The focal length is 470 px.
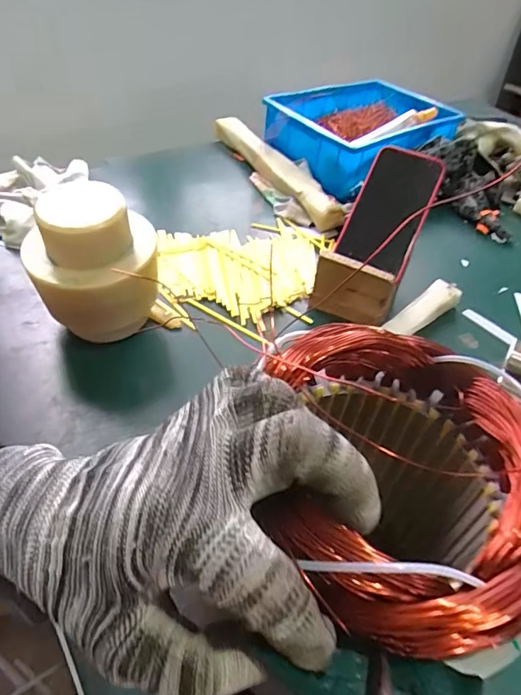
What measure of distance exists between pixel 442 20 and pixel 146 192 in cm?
128.7

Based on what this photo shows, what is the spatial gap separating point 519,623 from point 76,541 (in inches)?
5.99

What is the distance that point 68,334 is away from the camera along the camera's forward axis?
17.88 inches

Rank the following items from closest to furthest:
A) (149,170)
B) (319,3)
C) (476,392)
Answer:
(476,392), (149,170), (319,3)

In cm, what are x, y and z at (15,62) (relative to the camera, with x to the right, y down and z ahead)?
(-59.3, -69.1, 114.8)

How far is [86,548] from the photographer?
0.155 meters

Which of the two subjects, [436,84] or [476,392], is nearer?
[476,392]

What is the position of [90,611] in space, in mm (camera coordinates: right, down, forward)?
(-56, 86, 155)

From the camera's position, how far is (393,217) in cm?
66.6

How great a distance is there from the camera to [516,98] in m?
1.575

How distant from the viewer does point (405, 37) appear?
4.954 ft

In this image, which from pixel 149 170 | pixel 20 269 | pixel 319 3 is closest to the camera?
pixel 20 269

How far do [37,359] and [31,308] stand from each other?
7.0cm

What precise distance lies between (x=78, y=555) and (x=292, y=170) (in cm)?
62.7

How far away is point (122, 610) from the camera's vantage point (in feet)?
0.506

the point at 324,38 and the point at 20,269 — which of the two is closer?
the point at 20,269

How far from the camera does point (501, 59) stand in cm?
154.6

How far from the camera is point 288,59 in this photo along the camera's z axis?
1.505m

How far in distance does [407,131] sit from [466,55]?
116.0 centimetres

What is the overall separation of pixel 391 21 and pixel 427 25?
0.407 ft

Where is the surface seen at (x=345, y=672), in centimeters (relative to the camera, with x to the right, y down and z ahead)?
(2.9, 11.0, 15.9)

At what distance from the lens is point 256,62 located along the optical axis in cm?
148.9

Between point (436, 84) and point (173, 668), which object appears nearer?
point (173, 668)
